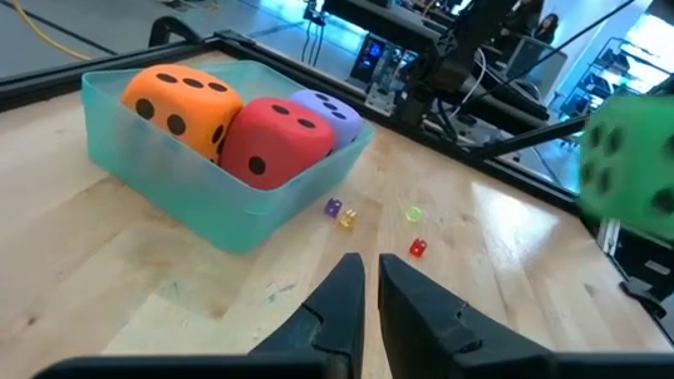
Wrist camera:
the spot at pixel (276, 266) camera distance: 323 mm
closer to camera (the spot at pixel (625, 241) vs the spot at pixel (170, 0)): the spot at pixel (625, 241)
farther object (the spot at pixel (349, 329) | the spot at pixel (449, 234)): the spot at pixel (449, 234)
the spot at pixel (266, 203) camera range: 288 mm
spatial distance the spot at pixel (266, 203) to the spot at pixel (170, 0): 4810 mm
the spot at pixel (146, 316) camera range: 241 mm
